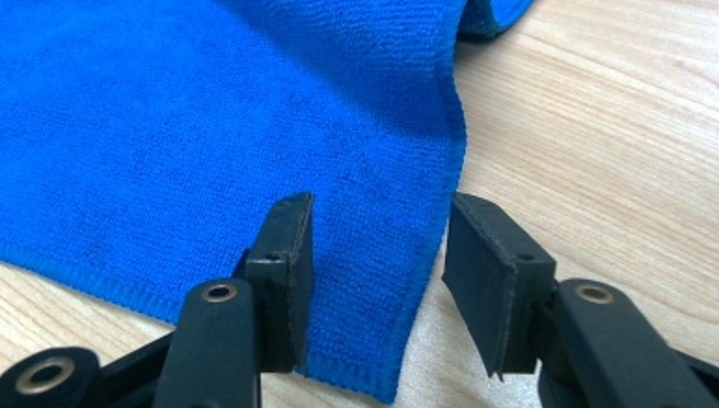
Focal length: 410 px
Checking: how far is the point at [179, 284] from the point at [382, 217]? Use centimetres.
Roughly 5.6 centimetres
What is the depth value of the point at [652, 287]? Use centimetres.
Roughly 11.7 centimetres
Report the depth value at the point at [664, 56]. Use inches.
Roughly 6.3 inches
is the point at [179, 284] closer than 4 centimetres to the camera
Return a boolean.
False
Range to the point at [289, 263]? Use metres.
Roughly 0.071 metres
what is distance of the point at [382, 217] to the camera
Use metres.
Roughly 0.112 metres
